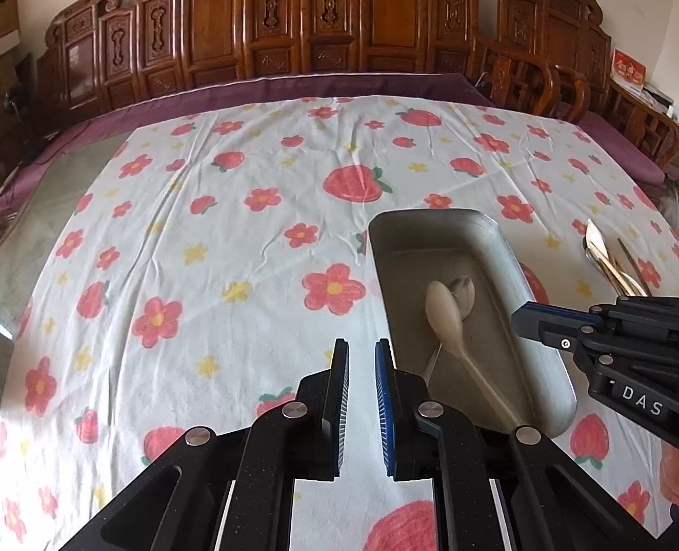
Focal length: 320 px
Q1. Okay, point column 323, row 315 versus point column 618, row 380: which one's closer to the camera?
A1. Point column 618, row 380

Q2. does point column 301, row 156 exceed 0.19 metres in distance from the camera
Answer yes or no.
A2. Yes

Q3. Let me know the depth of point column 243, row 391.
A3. Approx. 0.225 metres

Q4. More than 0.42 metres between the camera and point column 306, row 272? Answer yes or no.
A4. No

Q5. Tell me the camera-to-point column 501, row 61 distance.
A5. Approx. 0.774 metres

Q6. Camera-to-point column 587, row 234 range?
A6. Approx. 0.299 metres

